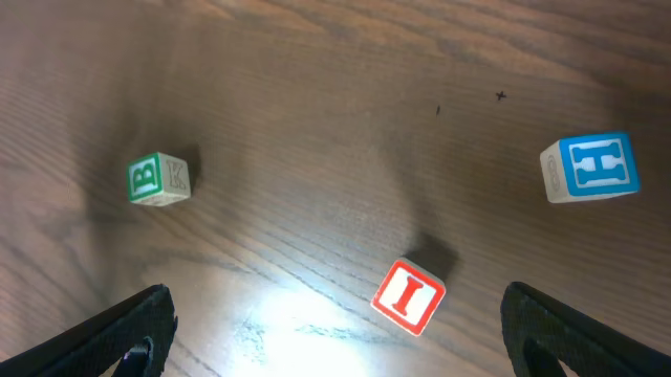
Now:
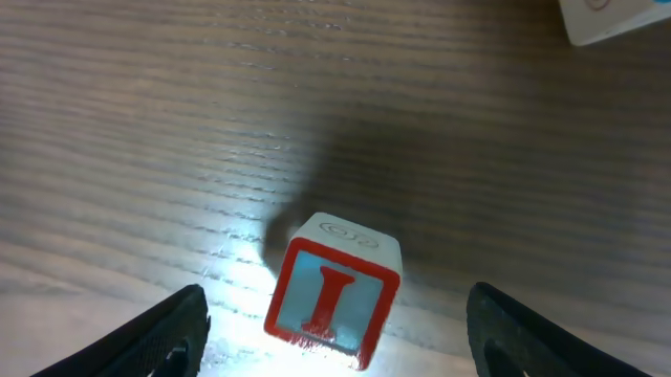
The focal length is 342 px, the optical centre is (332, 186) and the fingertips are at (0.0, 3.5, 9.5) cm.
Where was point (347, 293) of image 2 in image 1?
[417, 293]
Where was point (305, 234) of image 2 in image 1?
[401, 261]
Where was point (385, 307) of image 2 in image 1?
[434, 304]
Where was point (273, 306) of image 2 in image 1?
[379, 292]
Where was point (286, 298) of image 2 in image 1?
[386, 289]
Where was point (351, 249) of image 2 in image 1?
[424, 272]
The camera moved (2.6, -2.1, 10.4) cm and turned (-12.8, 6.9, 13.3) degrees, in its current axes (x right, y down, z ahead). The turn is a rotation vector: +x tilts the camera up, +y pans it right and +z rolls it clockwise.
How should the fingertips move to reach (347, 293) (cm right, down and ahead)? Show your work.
In image 1: (417, 293)
Lens distortion: small
With the camera's turn undone = (417, 293) rotated by (12.8, -6.9, -13.3) degrees = (385, 196)
Shift in y = 196 - 293 = -97 px
Pixels from centre = 196 - 186 = 10 px
Depth = (focal length * move down - pixels from centre * move ahead) / shift = (342 * (-2.1) - 10 * 10.4) / (-97) = (-718.2 - 104) / (-97) = -822.2 / (-97) = 8.5 cm
Right of the camera = (x - centre x) * depth / focal length = (347 - 332) * 8.5 / 342 = 0.4 cm
Down from the camera = (y - centre y) * depth / focal length = (293 - 186) * 8.5 / 342 = 2.7 cm
Offset = (right, down, depth) - fingertips = (0.4, 2.7, 8.5) - (0.0, 3.5, 9.5) = (0.4, -0.8, -1.0) cm
Would the fingertips close on that exact spot? maybe
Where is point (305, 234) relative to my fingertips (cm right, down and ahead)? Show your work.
In image 1: (401, 261)
Lens distortion: small
With the camera's turn undone = (401, 261) rotated by (12.8, -6.9, -13.3) degrees = (364, 171)
Shift in y = 171 - 234 = -63 px
Pixels from centre = 171 - 186 = -15 px
Depth = (focal length * move down - pixels from centre * move ahead) / shift = (342 * (-2.1) - (-15) * 10.4) / (-63) = (-718.2 - (-156)) / (-63) = -562.2 / (-63) = 8.9 cm
Right of the camera = (x - centre x) * depth / focal length = (305 - 332) * 8.9 / 342 = -0.7 cm
Down from the camera = (y - centre y) * depth / focal length = (234 - 186) * 8.9 / 342 = 1.2 cm
Offset = (right, down, depth) - fingertips = (-0.7, 1.2, 8.9) - (0.0, 3.5, 9.5) = (-0.7, -2.3, -0.6) cm
Would the fingertips close on that exact spot? no
